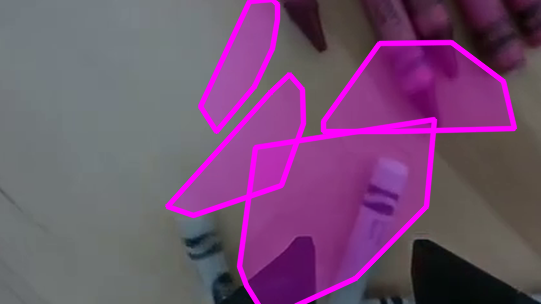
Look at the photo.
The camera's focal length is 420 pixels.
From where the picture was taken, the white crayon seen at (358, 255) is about 0.11 metres away.
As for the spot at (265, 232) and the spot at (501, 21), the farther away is the spot at (265, 232).
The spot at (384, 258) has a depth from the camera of 0.11 metres.
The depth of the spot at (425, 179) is 0.11 metres.
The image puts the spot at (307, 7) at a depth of 0.10 metres.
